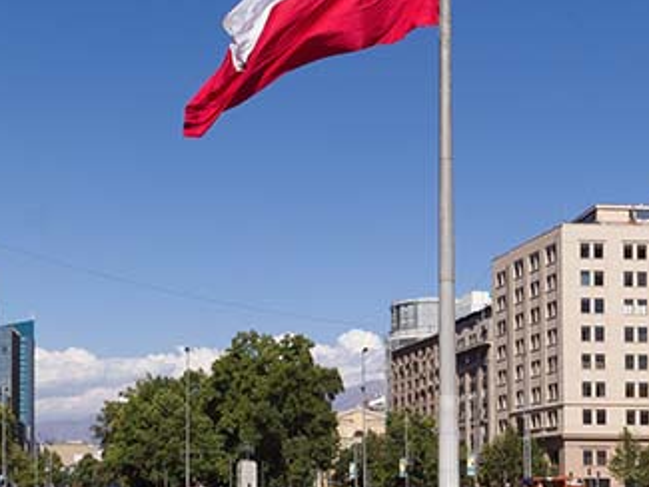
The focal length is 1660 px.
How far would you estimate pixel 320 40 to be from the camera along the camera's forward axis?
109 feet

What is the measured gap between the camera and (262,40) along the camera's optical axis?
109 feet

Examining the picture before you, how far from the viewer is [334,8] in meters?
33.3

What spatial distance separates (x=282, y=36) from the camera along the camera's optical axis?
3305 cm

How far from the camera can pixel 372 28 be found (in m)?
33.6

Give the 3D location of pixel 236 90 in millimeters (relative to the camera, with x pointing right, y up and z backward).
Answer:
(-1733, 3018, -32763)

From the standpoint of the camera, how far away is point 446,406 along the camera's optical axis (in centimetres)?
3660

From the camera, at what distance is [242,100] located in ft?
108

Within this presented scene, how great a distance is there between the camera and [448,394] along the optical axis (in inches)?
1423

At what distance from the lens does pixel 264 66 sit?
3302 centimetres
